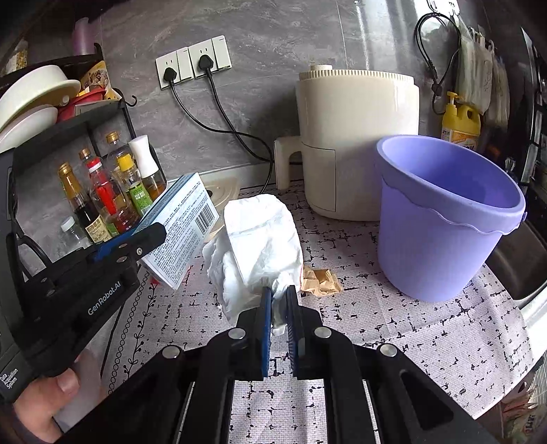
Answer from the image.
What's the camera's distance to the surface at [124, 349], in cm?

21.8 cm from the camera.

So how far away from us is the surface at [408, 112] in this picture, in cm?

Close to 23.5 cm.

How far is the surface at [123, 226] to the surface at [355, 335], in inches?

Just about 19.0 in.

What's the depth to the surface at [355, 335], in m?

It's about 0.208 m away.

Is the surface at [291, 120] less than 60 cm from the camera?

Yep.

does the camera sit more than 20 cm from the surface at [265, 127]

Yep.

